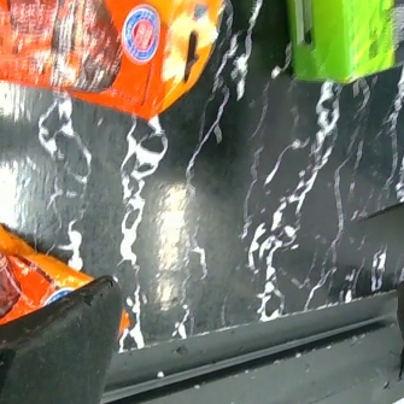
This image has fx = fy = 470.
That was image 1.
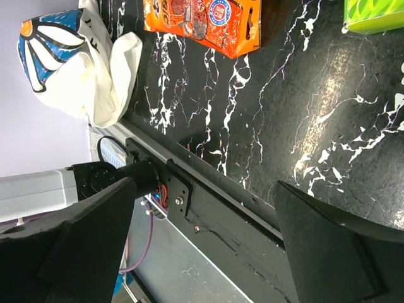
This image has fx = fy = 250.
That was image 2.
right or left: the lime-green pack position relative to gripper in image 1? right
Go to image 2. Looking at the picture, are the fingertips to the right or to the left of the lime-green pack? left
